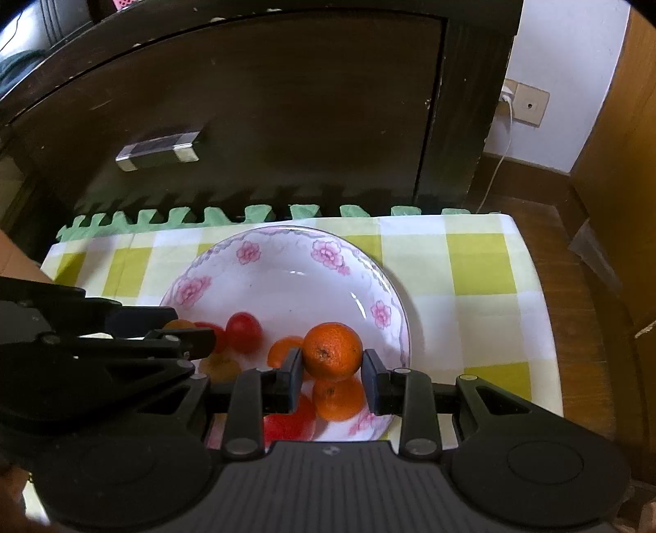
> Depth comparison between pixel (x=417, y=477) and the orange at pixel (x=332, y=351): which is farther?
the orange at pixel (x=332, y=351)
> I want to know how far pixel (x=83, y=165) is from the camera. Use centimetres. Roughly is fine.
24 centimetres
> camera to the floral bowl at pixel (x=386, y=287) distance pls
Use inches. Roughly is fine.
8 inches
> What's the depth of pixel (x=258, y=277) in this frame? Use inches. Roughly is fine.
9 inches
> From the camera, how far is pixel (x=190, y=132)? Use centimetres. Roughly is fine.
22 centimetres
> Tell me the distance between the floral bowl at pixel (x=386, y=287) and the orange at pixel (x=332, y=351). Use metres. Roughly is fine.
0.08 metres
